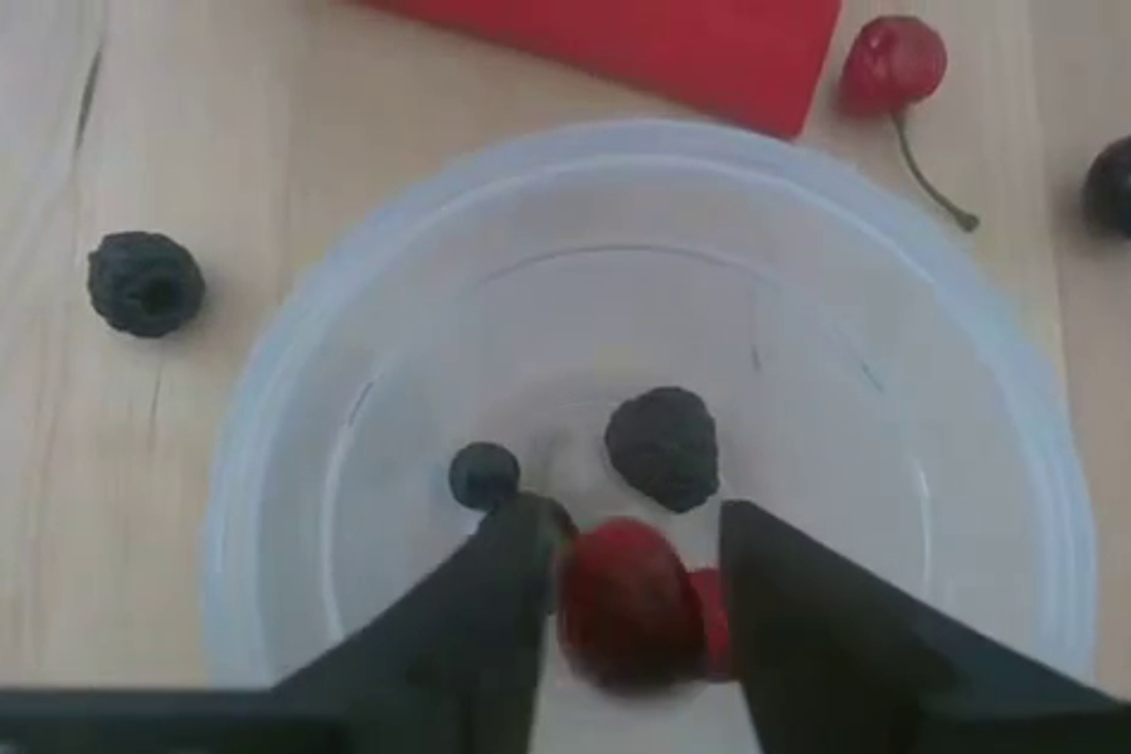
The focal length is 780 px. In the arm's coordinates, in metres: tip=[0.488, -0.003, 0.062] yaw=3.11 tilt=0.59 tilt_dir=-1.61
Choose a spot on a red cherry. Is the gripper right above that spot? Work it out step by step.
Red cherry: pixel (626, 604)
Going straight down, the gripper lands at: (631, 565)
Offset right in the picture ≈ -0.001 m
Offset up in the picture ≈ -0.006 m
Picture right, in the arm's axes = (cos(yaw), sin(yaw)) = (cos(3.11), sin(3.11)) = (-1.000, 0.032)
Picture up, in the arm's axes = (-sin(yaw), cos(yaw)) = (-0.032, -1.000)
Move = offset right * picture right + offset up * picture up = -0.001 * (-1.000, 0.032) + (-0.006) * (-0.032, -1.000) = (0.001, 0.006) m
Target = tip + move = (0.488, -0.003) + (0.001, 0.006) = (0.489, 0.003) m
Distance to move = sqrt(0.001^2 + 0.006^2) = 0.006 m
Lined up (within 0.02 m)? 0.006 < 0.02, so yes
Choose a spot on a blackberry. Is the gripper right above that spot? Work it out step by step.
Blackberry: pixel (146, 282)
Going straight down, the gripper lands at: (631, 565)
Offset right in the picture ≈ -0.100 m
Offset up in the picture ≈ 0.063 m
Picture right, in the arm's axes = (cos(yaw), sin(yaw)) = (cos(3.11), sin(3.11)) = (-1.000, 0.032)
Picture up, in the arm's axes = (-sin(yaw), cos(yaw)) = (-0.032, -1.000)
Move = offset right * picture right + offset up * picture up = -0.100 * (-1.000, 0.032) + 0.063 * (-0.032, -1.000) = (0.098, -0.066) m
Target = tip + move = (0.488, -0.003) + (0.098, -0.066) = (0.586, -0.069) m
Distance to move = sqrt(0.098^2 + (-0.066)^2) = 0.118 m
Lined up (within 0.02 m)? 0.118 >= 0.02, so no
